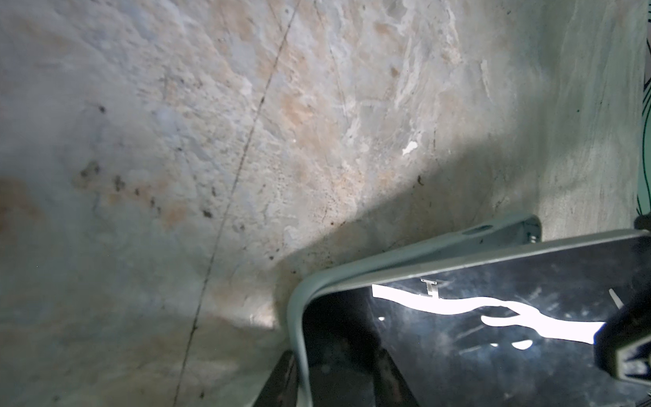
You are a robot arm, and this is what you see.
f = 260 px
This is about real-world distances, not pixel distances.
**Between the spot at (103, 33) and the spot at (642, 369), what's the distance? Round it.**
around 21 centimeters

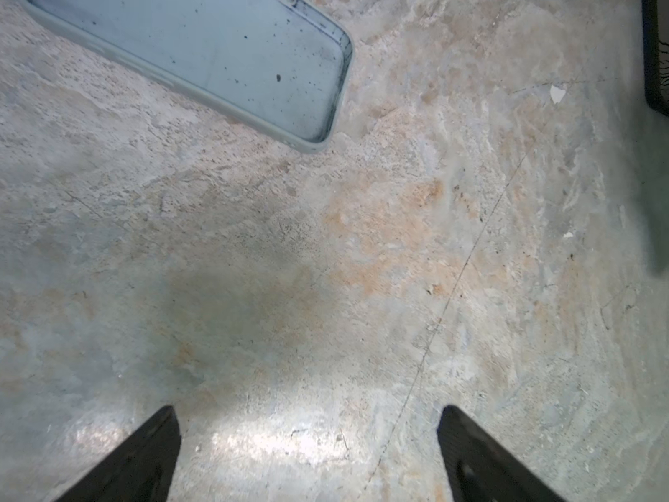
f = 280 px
**Between the spot at (423, 315) and the spot at (522, 239), what's the distance? Round it.**
around 11 centimeters

